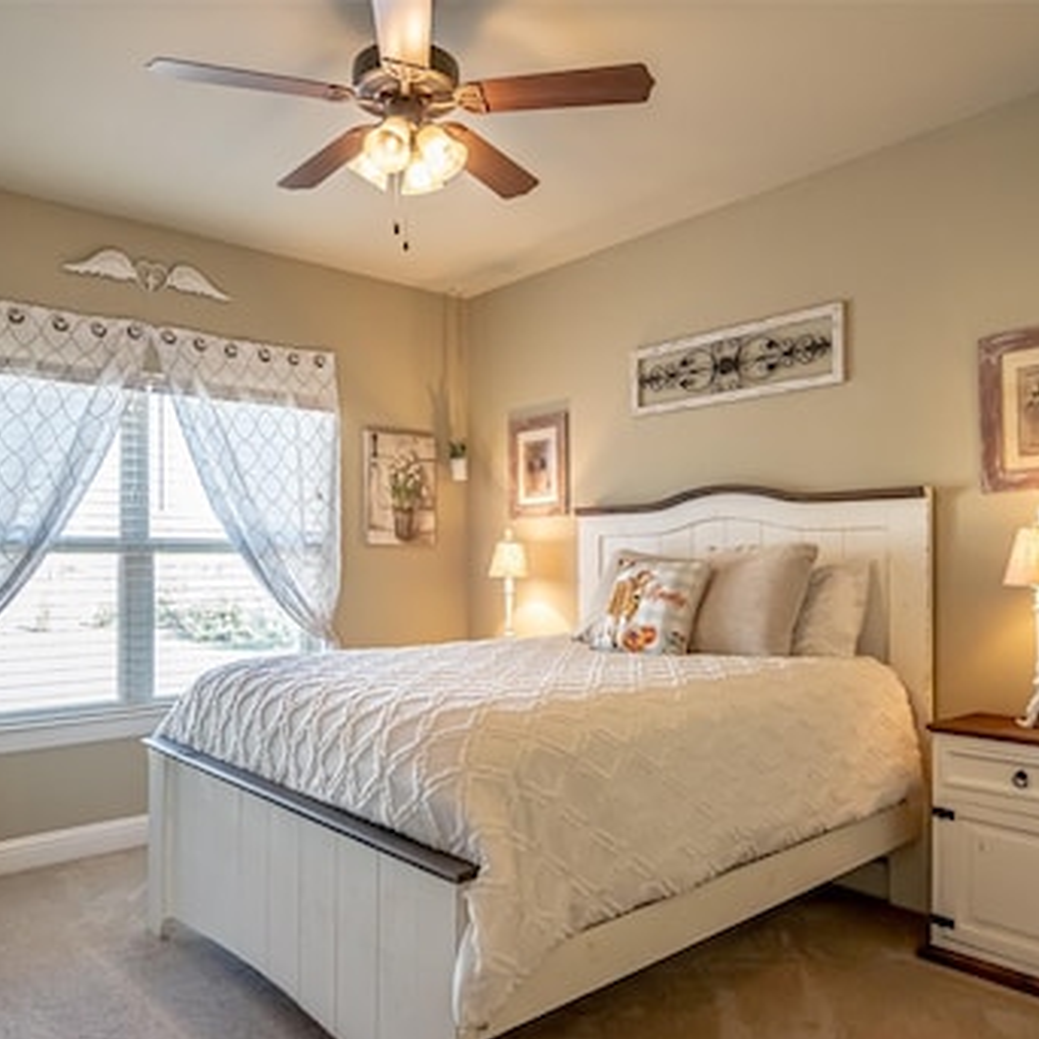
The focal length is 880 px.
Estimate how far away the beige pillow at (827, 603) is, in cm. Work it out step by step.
Opposite edges: (841, 561), (825, 657)
True size ≈ 33.7 cm
Size in pixels = √((841 − 825)² + (657 − 561)²) = 97 px
Distance from the camera = focal length × true size ÷ size in pixels = 880 × 33.7 ÷ 97 = 305.7 cm
